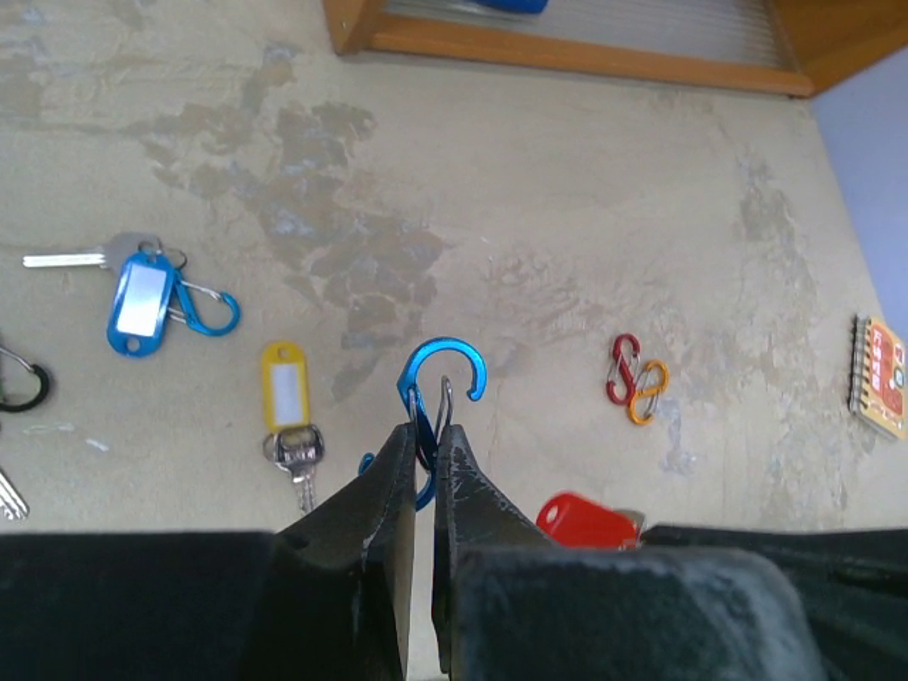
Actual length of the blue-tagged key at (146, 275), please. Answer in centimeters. 4.8
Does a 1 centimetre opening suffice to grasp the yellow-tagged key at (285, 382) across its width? No
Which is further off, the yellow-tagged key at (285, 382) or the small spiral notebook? small spiral notebook
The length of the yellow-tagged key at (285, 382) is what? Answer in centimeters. 4.3
